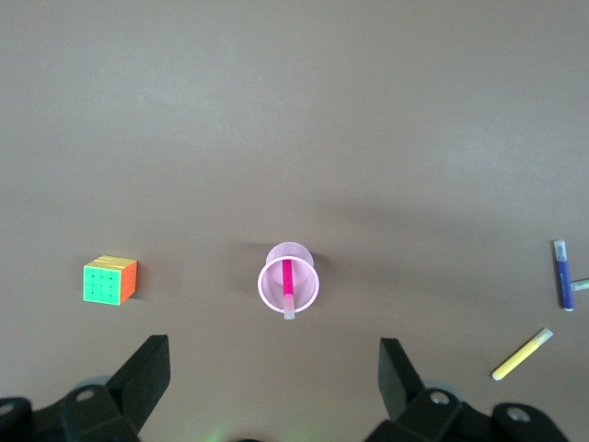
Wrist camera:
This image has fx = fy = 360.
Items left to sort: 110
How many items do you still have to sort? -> I still have 110 items to sort.
Depth of point [542, 311] from the viewer? -> 637mm
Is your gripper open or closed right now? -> It's open
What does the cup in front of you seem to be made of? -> Plastic
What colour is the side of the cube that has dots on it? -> The dotted side of the cube is turquoise green.
